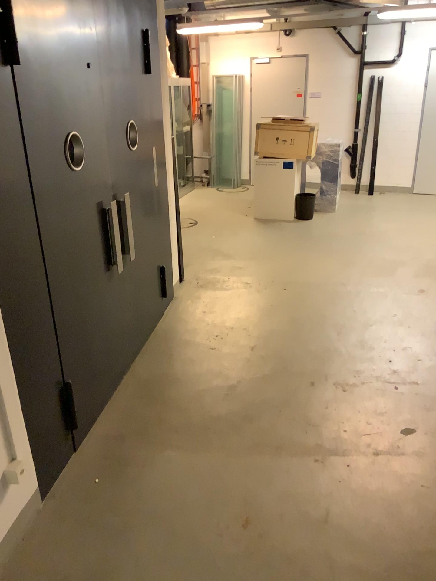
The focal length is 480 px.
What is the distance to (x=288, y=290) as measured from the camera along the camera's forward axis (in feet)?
15.4

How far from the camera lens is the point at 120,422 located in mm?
2869

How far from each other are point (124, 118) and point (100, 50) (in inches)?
20.7

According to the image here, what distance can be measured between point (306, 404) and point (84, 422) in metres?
1.34

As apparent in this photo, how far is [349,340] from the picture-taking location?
374 centimetres

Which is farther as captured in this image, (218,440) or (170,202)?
(170,202)

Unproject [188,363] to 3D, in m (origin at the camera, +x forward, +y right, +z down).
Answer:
(3.49, -0.21, 0.57)

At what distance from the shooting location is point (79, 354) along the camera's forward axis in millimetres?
2629

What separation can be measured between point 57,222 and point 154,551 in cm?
155

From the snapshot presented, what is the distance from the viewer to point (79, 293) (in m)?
2.62

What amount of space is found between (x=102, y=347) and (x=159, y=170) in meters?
1.71

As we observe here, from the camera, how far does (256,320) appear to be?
13.4 ft

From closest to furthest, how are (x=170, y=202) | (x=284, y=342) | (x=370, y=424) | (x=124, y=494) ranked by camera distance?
(x=124, y=494) < (x=370, y=424) < (x=284, y=342) < (x=170, y=202)

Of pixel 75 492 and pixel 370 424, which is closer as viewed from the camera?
pixel 75 492

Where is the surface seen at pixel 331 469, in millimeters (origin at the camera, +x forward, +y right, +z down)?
(2477, 588, 954)

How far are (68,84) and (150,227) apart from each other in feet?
5.31

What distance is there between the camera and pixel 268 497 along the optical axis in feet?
7.62

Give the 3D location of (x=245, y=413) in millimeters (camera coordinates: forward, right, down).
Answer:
(2936, 172, 785)

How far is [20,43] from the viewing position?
196 cm

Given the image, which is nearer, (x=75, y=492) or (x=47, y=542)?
(x=47, y=542)

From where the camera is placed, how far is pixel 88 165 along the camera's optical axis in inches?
105

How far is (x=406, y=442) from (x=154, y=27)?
342cm

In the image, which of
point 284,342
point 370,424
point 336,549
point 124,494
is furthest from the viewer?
point 284,342
